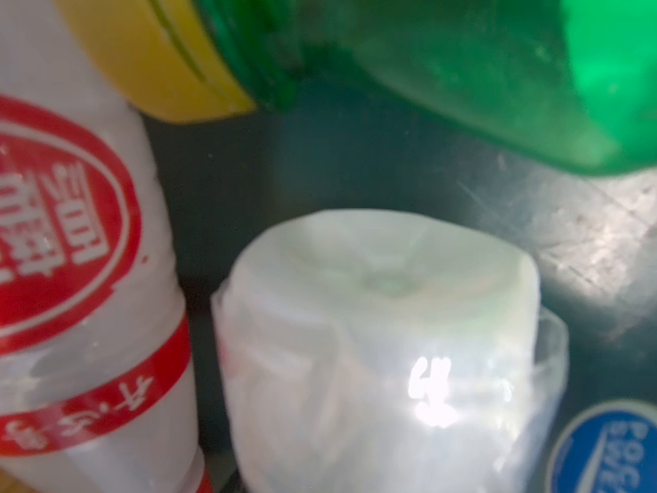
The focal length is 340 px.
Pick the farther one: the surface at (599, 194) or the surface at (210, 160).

the surface at (210, 160)

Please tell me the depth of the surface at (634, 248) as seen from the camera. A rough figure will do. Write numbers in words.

seventy-one millimetres

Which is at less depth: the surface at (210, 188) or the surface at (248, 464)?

the surface at (248, 464)

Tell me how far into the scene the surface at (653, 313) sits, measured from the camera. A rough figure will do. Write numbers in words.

seventy-four millimetres

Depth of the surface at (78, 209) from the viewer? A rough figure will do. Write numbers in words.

sixty-two millimetres

